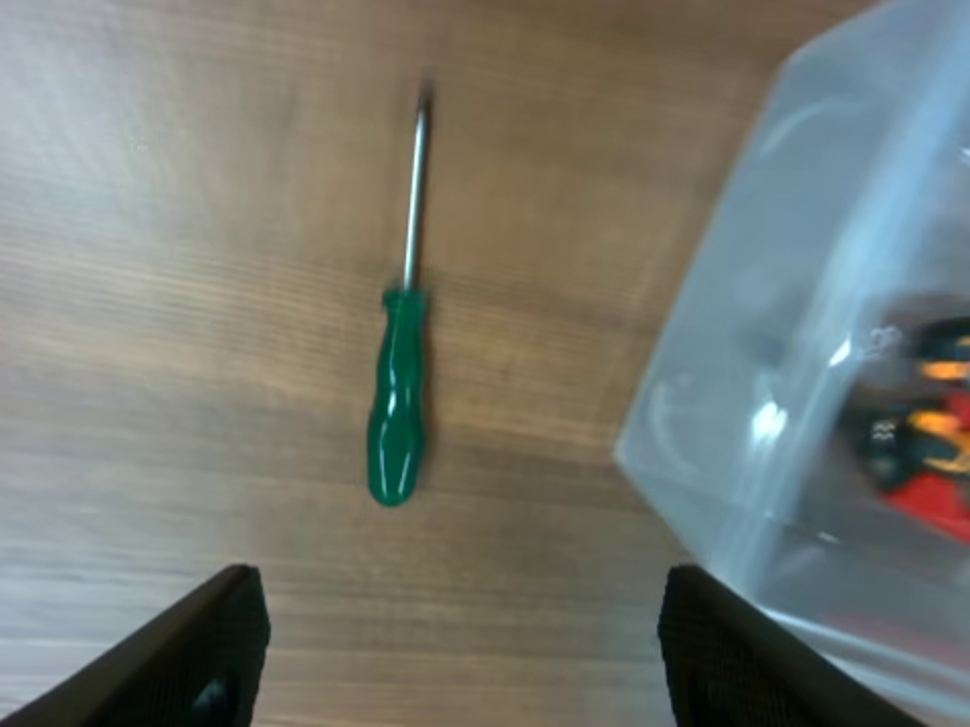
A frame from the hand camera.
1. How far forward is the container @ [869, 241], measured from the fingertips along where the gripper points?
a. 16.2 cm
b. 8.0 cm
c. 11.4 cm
a.
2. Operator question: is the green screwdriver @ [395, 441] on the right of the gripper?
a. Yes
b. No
b.
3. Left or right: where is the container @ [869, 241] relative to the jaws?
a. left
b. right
b.
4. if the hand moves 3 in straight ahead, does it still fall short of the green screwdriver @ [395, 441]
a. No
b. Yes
b.
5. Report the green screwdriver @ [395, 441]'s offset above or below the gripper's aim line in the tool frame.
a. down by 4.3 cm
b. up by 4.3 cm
a.
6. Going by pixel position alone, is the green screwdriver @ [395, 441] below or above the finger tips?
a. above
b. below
a.
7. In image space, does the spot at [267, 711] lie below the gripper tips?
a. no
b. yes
b.
